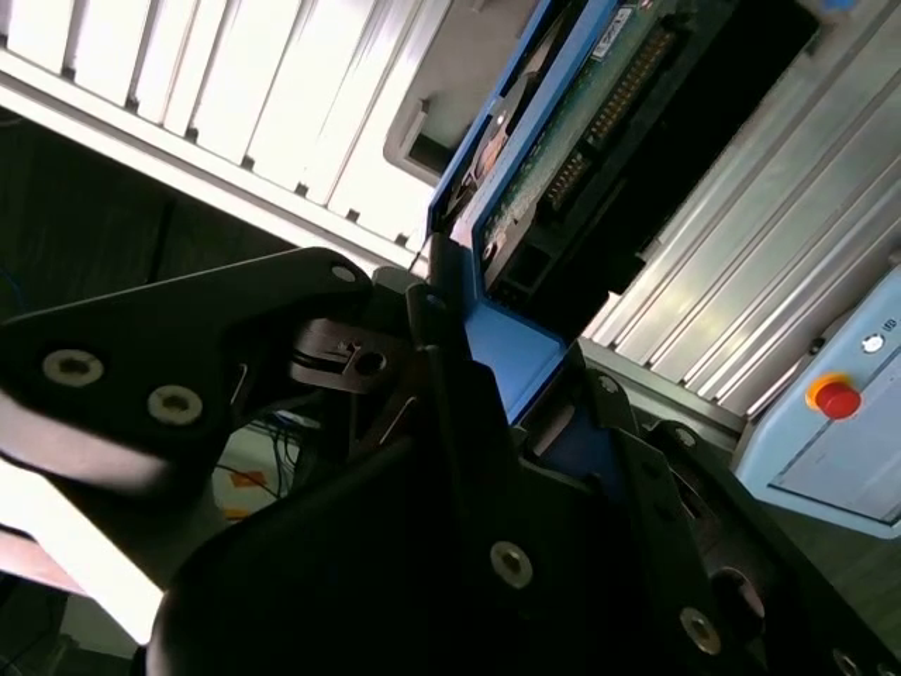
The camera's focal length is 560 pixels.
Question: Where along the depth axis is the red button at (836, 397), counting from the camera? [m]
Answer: 0.430 m

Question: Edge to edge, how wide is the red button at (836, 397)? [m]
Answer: 0.032 m

